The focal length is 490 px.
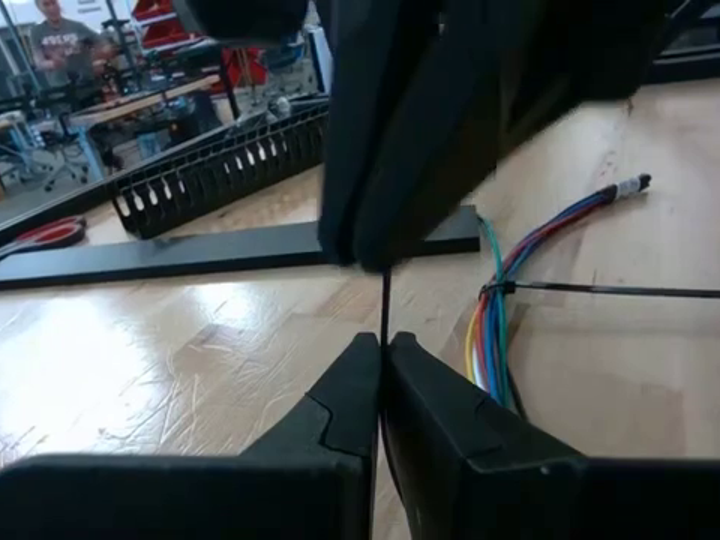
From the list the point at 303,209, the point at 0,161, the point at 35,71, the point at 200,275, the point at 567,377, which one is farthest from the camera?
the point at 0,161

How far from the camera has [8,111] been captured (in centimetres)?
346.2

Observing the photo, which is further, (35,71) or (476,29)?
(35,71)

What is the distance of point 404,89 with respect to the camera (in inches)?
3.33

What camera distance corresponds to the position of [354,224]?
7.6cm

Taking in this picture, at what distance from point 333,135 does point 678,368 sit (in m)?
0.171

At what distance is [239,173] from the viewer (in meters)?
0.454

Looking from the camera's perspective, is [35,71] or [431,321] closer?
[431,321]

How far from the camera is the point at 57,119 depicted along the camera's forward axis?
134.95 inches

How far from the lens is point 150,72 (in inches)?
145.83

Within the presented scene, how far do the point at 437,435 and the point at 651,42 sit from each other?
90 mm

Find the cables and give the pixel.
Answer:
(497, 293)

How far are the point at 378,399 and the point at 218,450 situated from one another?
131 mm

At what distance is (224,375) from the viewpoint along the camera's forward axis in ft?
0.734

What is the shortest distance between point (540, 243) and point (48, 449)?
0.267m

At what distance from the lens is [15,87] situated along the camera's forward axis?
3501 mm

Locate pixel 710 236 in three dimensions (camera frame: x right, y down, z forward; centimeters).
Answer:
(18.1, -1.7, 26.0)

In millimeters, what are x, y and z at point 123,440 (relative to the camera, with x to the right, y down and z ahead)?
(-99, 71, 197)
